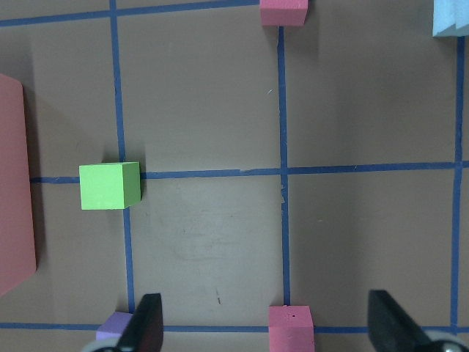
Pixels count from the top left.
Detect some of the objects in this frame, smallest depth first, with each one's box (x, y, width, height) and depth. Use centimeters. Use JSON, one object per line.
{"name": "green cube", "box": [79, 162, 62, 48], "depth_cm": 44.6}
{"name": "pink block", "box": [269, 306, 45, 46], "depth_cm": 45.2}
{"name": "pink block", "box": [0, 74, 36, 222], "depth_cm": 48.6}
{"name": "pink block", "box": [96, 312, 36, 28], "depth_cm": 48.7}

